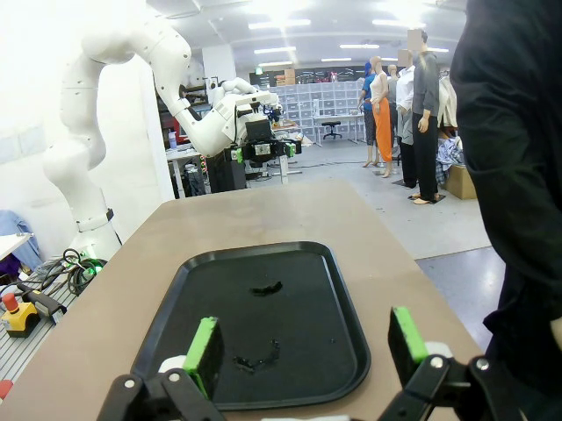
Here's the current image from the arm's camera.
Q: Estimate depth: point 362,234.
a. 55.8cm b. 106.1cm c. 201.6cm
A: a
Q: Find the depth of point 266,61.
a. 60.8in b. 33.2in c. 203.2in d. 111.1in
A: c
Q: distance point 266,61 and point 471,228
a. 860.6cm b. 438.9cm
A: b
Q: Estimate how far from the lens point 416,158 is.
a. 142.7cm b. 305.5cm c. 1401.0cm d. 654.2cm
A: b
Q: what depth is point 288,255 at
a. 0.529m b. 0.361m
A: a
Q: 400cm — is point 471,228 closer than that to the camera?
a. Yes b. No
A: a
